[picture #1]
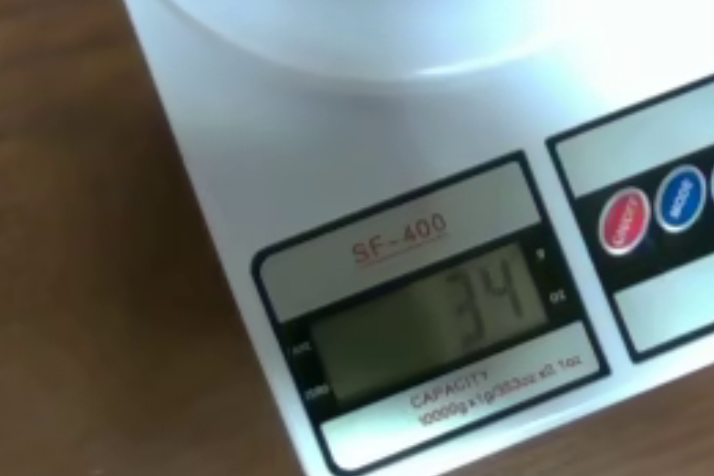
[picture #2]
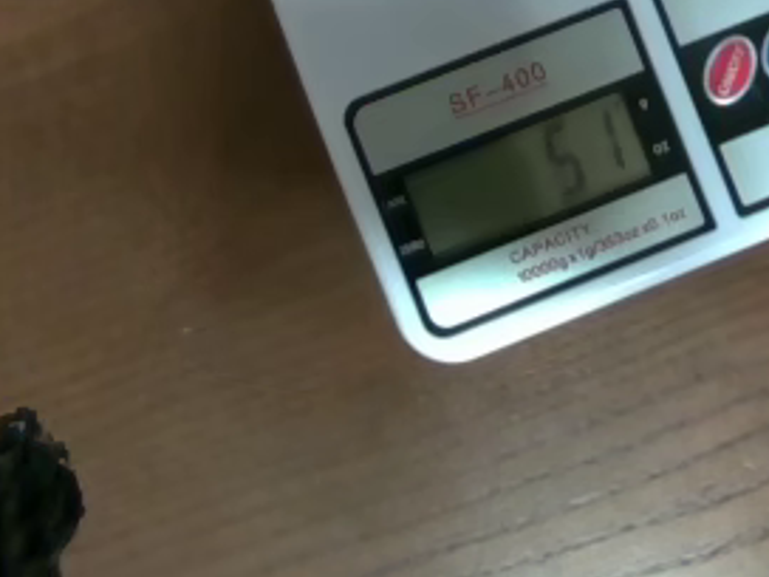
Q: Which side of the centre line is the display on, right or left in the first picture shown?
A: right
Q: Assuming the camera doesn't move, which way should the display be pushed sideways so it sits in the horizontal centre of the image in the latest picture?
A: left
